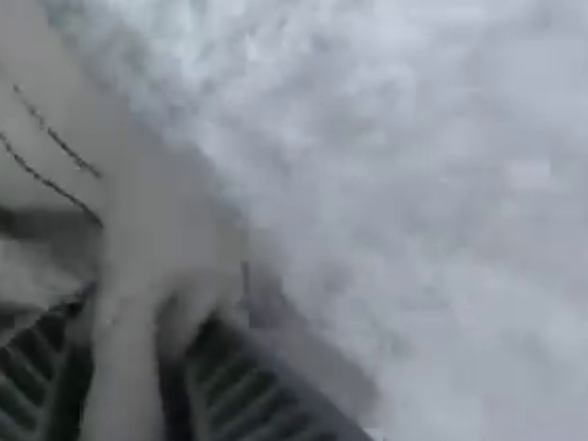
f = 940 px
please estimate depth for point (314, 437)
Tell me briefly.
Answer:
Around 10.4 centimetres.
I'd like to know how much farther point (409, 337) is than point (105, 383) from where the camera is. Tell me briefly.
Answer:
Looks like 6.3 centimetres.
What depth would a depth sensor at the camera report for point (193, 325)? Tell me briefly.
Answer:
I'd say 12.6 centimetres.
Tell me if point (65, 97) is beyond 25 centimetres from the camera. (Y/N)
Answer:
N
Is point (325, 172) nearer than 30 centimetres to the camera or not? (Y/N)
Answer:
Y
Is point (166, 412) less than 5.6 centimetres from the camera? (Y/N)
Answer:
N
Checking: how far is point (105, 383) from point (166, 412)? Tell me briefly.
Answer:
The distance is about 0.9 centimetres.
